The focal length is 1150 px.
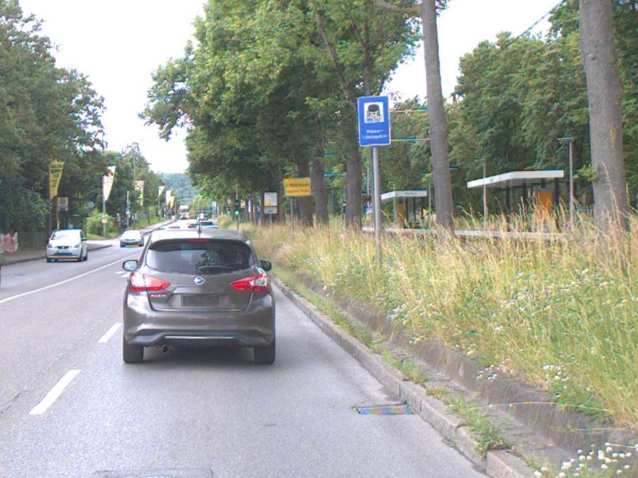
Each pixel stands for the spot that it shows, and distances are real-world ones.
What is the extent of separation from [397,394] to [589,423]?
12.8 feet

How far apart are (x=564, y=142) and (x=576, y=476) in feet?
184

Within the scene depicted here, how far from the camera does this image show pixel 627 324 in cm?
798

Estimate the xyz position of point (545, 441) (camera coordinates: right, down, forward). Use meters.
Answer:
(1.48, 1.27, 7.78)

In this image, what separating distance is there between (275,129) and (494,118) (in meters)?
24.6

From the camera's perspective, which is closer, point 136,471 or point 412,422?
point 136,471

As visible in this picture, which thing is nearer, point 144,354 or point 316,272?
point 144,354

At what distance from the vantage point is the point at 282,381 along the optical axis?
12.1 meters

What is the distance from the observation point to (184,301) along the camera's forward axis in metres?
12.4

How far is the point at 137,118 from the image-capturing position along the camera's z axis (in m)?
51.1

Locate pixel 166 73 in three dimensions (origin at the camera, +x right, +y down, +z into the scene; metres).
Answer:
(-6.90, -7.19, 51.56)

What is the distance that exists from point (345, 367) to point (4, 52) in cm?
4814

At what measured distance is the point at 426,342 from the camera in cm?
1152

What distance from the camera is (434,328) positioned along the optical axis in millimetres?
12096

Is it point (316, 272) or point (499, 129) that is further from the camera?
point (499, 129)

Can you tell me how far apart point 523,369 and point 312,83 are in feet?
83.2

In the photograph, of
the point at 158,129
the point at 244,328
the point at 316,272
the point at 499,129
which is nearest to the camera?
the point at 244,328

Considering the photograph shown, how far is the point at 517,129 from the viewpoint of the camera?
7044 centimetres

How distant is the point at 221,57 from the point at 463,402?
2973cm

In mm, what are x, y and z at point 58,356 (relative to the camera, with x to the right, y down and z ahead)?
(-3165, 1364, 13725)

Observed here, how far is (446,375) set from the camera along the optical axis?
1101 cm

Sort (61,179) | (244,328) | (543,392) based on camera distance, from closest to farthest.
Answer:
(543,392) < (244,328) < (61,179)

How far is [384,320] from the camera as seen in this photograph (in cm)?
1519
